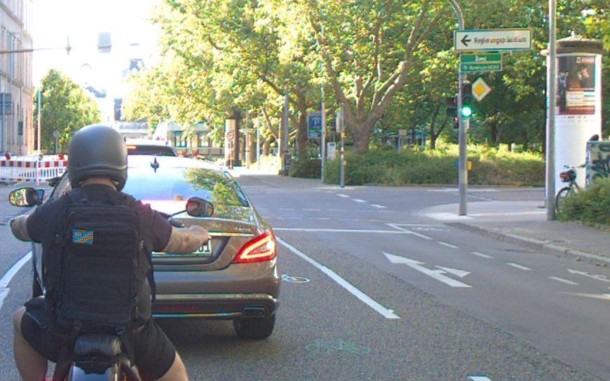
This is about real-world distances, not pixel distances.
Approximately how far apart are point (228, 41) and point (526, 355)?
201ft

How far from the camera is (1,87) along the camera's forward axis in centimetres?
7567

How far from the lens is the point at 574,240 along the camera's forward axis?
22086mm

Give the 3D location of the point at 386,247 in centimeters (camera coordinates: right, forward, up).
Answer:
(129, 2043, -88)

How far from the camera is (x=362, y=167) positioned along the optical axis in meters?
55.9

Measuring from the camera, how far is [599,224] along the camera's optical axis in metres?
25.0

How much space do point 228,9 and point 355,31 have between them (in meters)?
22.4

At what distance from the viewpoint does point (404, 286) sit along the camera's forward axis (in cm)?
1456

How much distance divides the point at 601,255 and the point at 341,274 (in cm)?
551

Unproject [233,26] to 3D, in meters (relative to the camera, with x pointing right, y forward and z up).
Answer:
(-4.03, 70.50, 8.88)

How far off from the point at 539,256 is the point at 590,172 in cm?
858

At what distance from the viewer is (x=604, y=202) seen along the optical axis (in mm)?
24785

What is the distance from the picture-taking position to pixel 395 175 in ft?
178

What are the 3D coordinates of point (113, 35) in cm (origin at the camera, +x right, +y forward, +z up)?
(-798, 5129, 616)

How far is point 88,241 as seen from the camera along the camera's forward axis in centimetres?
475

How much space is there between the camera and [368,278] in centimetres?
1528

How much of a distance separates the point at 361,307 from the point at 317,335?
195 centimetres
